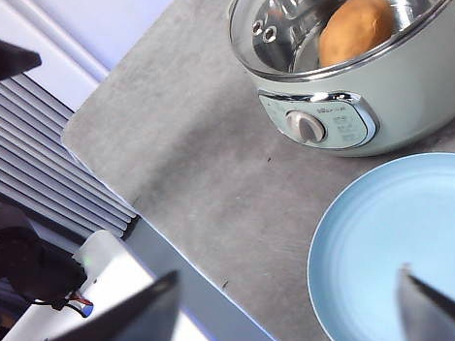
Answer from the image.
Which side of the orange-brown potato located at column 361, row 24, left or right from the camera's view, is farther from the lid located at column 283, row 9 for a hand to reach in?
right

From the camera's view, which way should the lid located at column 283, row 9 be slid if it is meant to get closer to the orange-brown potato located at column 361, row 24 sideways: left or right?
right

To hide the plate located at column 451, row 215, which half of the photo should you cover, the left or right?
right

